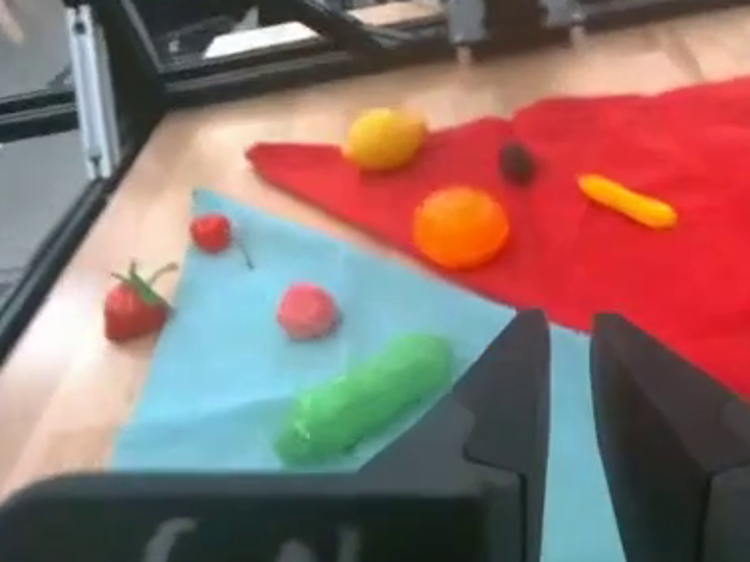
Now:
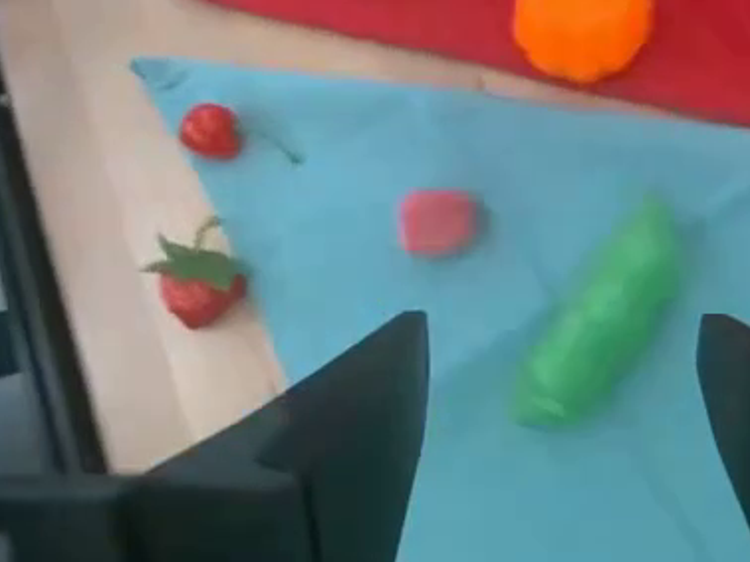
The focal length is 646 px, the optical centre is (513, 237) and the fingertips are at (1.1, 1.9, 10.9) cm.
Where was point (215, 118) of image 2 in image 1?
[217, 222]
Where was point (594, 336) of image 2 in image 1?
[354, 388]
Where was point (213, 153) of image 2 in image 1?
[203, 245]
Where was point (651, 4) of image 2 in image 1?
[503, 237]
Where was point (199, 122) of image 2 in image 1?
[207, 222]
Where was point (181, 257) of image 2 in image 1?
[137, 282]
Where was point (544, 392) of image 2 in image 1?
[301, 416]
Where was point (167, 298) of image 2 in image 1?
[108, 302]
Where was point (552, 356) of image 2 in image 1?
[319, 394]
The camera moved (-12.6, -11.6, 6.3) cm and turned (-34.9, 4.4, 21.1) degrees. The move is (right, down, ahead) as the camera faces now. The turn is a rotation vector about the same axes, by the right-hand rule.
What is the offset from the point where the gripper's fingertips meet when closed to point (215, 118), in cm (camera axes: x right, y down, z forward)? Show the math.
Match in image 1: (217, 222)
Lens distortion: small
With the camera's turn undone = (217, 222) rotated by (34.9, -4.4, -21.1) degrees = (32, -75)
Disparity in y = -75 − 118 = -193 px
Pixels from centre = -75 − 237 = -312 px
Depth = (focal length × move down − pixels from centre × move ahead) ÷ disparity = (646 × (-11.6) − (-312) × 6.3) ÷ (-193) = (-7493.6 − (-1965.6)) ÷ (-193) = -5528 ÷ (-193) = 28.6 cm
Right of the camera = (x − centre x) × depth ÷ focal length = (215 − 513) × 28.6 ÷ 646 = -13.2 cm
Down from the camera = (y − centre y) × depth ÷ focal length = (118 − 237) × 28.6 ÷ 646 = -5.3 cm
Offset = (right, down, depth) − fingertips = (-13.2, -5.3, 28.6) − (1.1, 1.9, 10.9) = (-14.3, -7.2, 17.7) cm
If I closed now, would that point be between the fingertips? no
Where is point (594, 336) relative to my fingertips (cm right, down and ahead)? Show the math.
Match in image 1: (354, 388)
Lens distortion: small
With the camera's turn undone = (354, 388) rotated by (34.9, -4.4, -21.1) degrees = (289, 50)
Disparity in x = 289 − 594 = -305 px
Pixels from centre = 289 − 513 = -224 px
Depth = (focal length × move right − pixels from centre × move ahead) ÷ disparity = (646 × (-12.6) − (-224) × 6.3) ÷ (-305) = (-8139.6 − (-1411.2)) ÷ (-305) = -6728.4 ÷ (-305) = 22.1 cm
Right of the camera = (x − centre x) × depth ÷ focal length = (594 − 513) × 22.1 ÷ 646 = 2.8 cm
Down from the camera = (y − centre y) × depth ÷ focal length = (336 − 237) × 22.1 ÷ 646 = 3.4 cm
Offset = (right, down, depth) − fingertips = (2.8, 3.4, 22.1) − (1.1, 1.9, 10.9) = (1.7, 1.5, 11.2) cm
If I closed now, would that point be between the fingertips? no
